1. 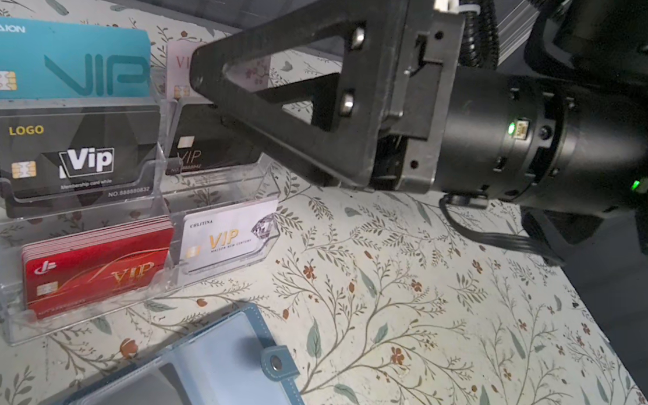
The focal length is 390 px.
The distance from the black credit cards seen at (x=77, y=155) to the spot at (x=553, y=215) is 0.248 m.
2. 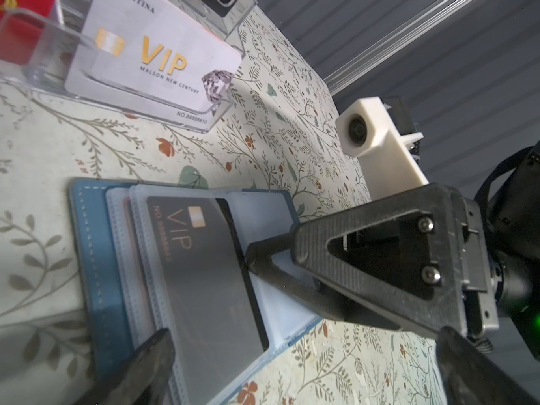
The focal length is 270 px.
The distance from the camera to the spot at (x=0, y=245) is 0.099 m.
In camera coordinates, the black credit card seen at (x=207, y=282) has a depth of 0.138 m.
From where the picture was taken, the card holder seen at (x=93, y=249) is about 0.112 m away.
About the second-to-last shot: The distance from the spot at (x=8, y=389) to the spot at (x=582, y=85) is 0.312 m.
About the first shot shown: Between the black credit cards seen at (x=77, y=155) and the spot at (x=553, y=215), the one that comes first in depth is the black credit cards seen at (x=77, y=155).
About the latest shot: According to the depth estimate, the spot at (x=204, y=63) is 0.168 m from the camera.
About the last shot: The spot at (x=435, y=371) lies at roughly 0.464 m from the camera.
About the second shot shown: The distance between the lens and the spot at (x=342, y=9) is 0.561 m.
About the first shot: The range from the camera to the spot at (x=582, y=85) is 0.202 m.
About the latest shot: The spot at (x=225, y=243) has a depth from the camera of 0.156 m.
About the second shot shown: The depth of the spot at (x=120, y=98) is 0.149 m.
